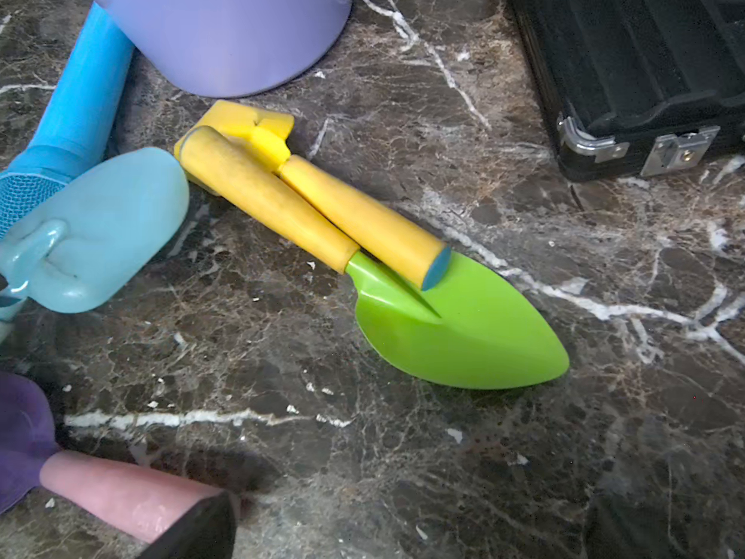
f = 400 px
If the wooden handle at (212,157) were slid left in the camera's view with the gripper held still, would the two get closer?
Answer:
no
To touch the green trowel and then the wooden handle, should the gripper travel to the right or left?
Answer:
left
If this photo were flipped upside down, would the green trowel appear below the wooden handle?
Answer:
no
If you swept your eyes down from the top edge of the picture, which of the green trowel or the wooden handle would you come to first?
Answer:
the wooden handle
